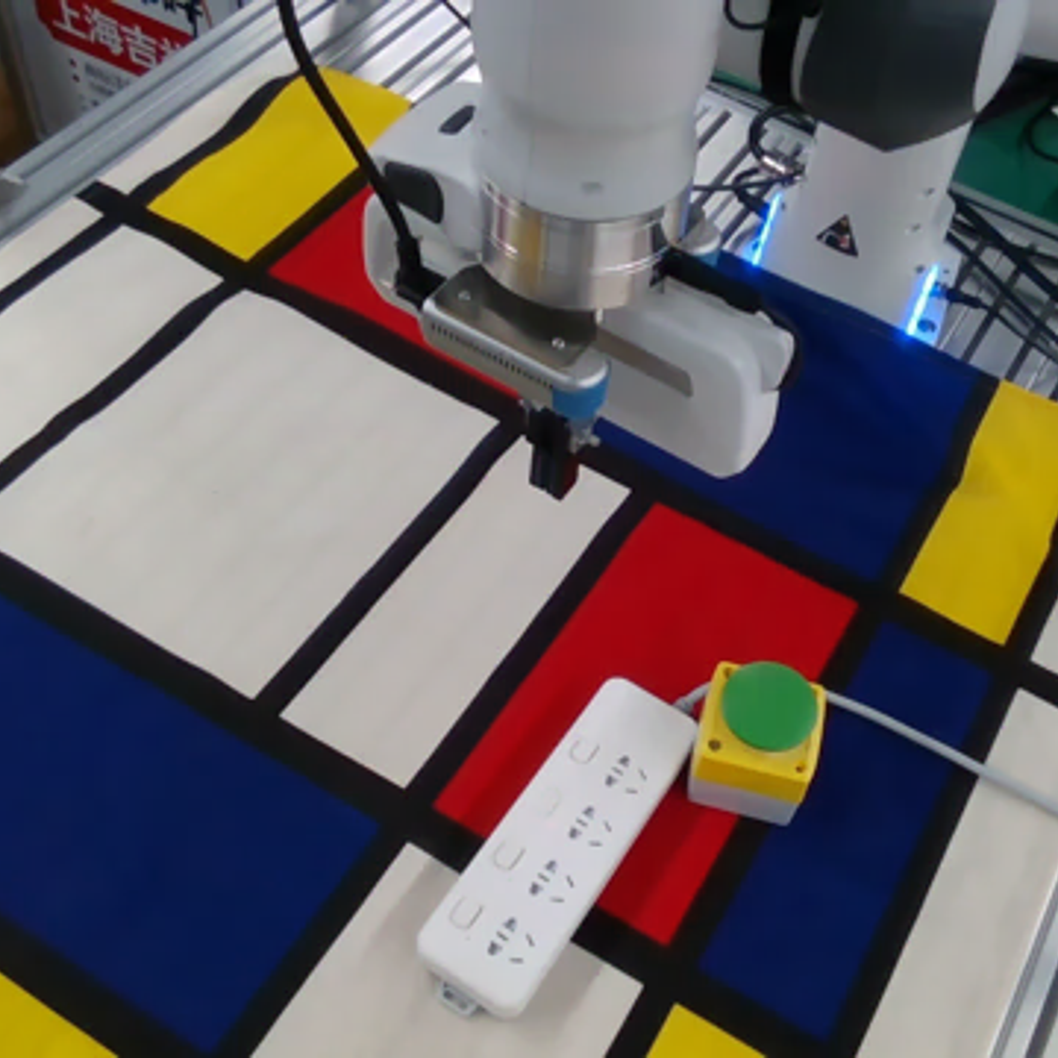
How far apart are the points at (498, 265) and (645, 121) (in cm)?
9.4
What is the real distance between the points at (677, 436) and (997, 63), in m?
0.195
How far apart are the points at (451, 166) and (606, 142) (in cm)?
8.0
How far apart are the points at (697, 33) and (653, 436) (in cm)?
18.7
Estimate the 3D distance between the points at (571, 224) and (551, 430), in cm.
16.2
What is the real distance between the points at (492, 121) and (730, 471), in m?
0.178
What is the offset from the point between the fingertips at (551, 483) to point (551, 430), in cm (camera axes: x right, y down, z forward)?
0.3, -2.4, -4.8
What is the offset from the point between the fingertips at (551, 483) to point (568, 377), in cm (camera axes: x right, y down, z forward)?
1.4, -4.3, -9.8
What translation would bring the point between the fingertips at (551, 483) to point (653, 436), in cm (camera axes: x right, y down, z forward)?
5.1, -1.7, -10.2
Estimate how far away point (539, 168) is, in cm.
47.6
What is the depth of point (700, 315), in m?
0.536
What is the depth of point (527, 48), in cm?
43.7
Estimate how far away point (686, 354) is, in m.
0.535
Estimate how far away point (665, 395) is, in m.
0.560
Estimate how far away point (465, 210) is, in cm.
51.4
